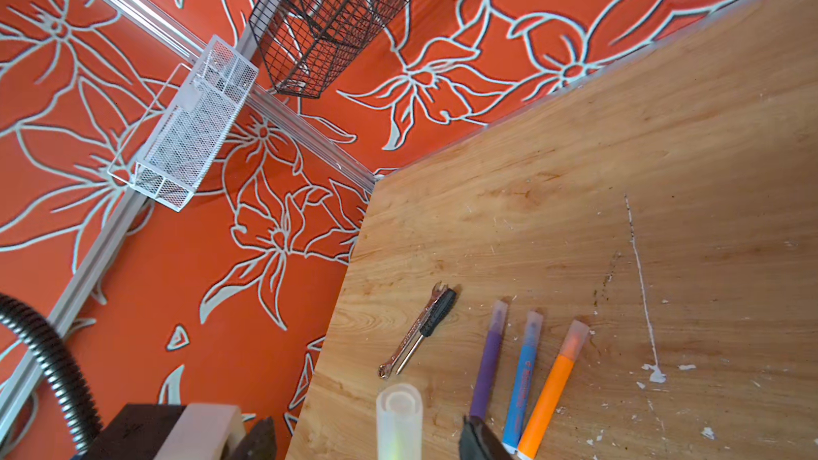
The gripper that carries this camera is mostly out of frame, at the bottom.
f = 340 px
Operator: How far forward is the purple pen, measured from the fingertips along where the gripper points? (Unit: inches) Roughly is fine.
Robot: 9
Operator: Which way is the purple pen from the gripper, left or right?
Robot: right
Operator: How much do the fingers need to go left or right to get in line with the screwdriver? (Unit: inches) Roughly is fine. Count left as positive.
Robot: -4
